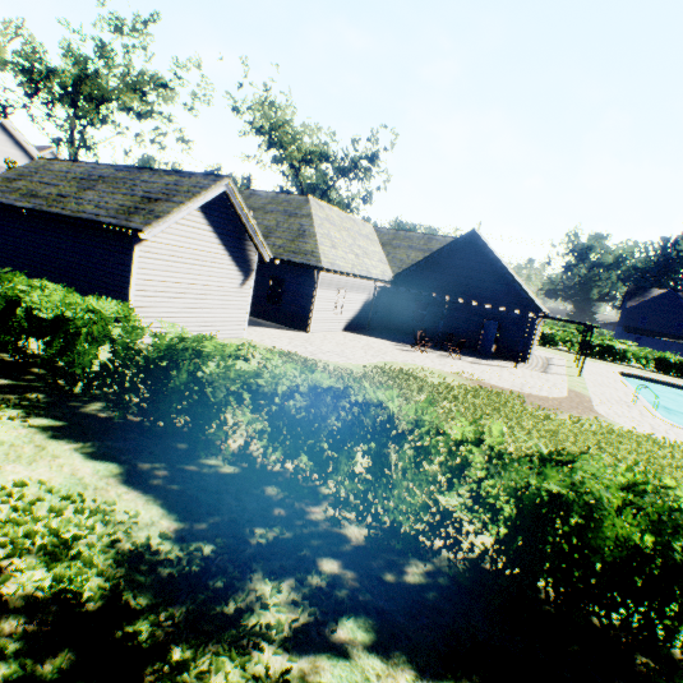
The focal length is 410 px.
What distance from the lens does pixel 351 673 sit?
11.4ft

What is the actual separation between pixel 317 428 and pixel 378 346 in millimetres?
16031

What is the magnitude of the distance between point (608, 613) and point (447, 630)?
5.47ft

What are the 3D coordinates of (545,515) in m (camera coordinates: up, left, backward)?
(-1.86, -2.19, -4.26)

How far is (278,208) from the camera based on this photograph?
1033 inches

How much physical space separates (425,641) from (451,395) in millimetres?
10334

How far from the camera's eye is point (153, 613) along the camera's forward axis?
12.2ft

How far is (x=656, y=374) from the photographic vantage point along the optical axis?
3470 centimetres

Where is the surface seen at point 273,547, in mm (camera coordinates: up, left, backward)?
(-2419, 787, -4861)

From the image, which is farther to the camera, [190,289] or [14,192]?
[14,192]

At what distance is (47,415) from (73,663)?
16.6 ft

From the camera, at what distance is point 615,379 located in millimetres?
26091

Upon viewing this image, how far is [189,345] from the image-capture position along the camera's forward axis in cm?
697

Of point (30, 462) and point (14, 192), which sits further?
point (14, 192)

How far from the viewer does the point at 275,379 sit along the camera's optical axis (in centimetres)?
592

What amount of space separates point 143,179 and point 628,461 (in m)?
17.5

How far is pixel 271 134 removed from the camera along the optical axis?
4745 cm

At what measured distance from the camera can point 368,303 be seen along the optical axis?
26720 mm

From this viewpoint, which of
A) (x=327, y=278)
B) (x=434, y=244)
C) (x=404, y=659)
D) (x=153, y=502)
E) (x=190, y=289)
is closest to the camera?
(x=404, y=659)

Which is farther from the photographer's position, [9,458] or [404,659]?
[9,458]

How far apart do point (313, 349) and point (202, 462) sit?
1102cm

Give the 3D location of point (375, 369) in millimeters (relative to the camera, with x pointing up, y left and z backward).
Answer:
(-1089, -1361, -15795)

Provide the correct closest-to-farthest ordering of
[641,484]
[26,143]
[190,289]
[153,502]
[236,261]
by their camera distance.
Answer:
[641,484], [153,502], [190,289], [236,261], [26,143]
